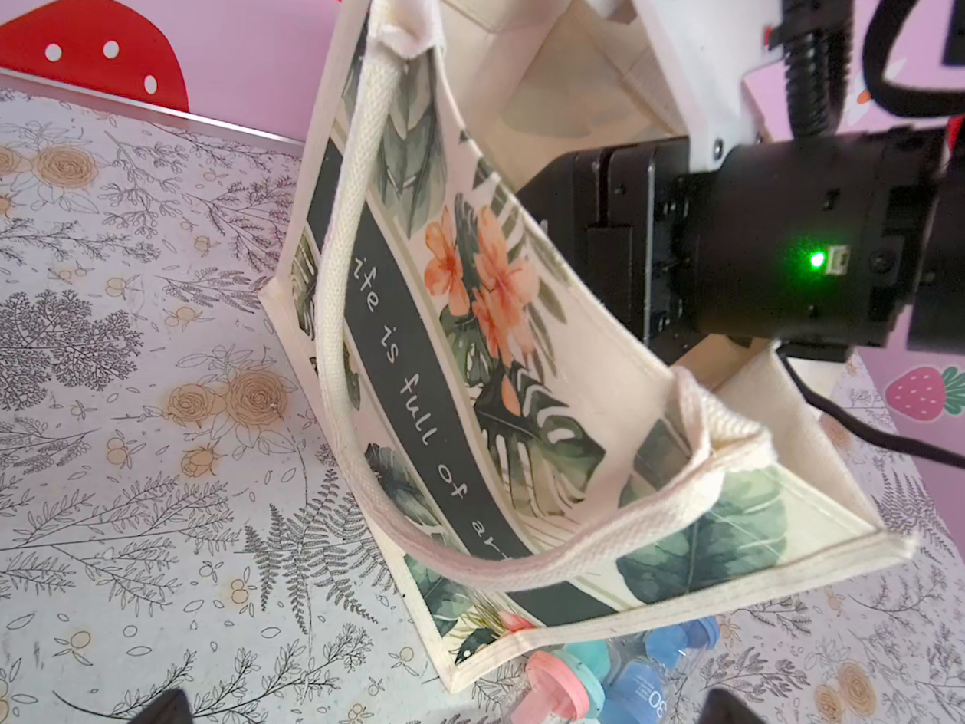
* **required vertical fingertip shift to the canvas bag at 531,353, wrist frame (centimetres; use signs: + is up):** 3.4
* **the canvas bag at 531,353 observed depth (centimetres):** 15.5
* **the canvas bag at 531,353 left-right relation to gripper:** right
